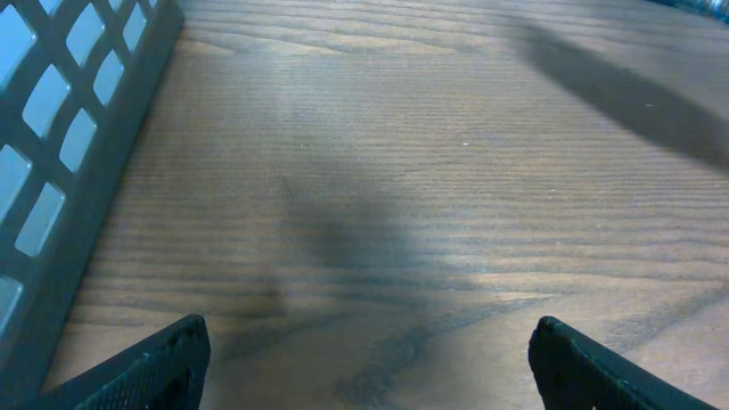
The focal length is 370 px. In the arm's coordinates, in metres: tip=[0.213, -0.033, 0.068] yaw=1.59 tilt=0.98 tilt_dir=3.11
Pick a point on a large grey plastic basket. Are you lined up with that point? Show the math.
Large grey plastic basket: pixel (84, 47)
Where the gripper would land if lowered vertically: (350, 369)
Offset right in the picture ≈ -0.112 m
Offset up in the picture ≈ 0.108 m
Picture right, in the arm's axes = (cos(yaw), sin(yaw)) = (cos(1.59), sin(1.59)) = (-0.019, 1.000)
Picture up, in the arm's axes = (-sin(yaw), cos(yaw)) = (-1.000, -0.019)
Move = offset right × picture right + offset up × picture up = -0.112 × (-0.019, 1.000) + 0.108 × (-1.000, -0.019) = (-0.106, -0.114) m
New position = tip + move = (0.213, -0.033) + (-0.106, -0.114) = (0.107, -0.147) m
Length of the move = √((-0.106)² + (-0.114)²) = 0.156 m
Lined up (within 0.02 m)? 0.156 ≥ 0.02, so no
